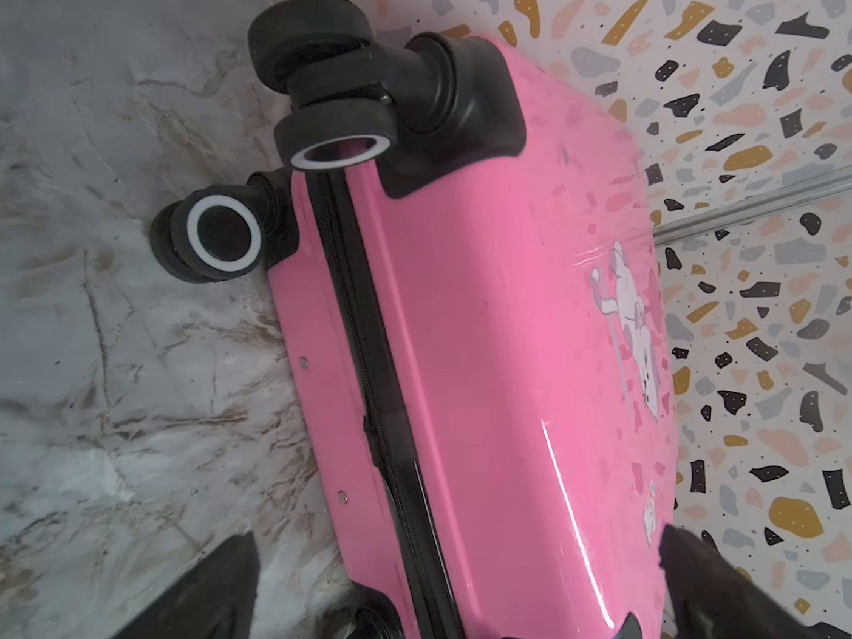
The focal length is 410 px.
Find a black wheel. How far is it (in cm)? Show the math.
Position in the image: (305, 31)
Opposite edges: (253, 65), (353, 4)
Apparent size = √((353 - 253)² + (65 - 4)²) = 117 px
True size ≈ 4.7 cm
Depth = focal length · true size / apparent size = 410 · 4.7 / 117 = 16.5 cm
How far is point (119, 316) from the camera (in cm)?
25.4
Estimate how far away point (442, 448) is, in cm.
22.8
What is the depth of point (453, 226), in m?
0.202
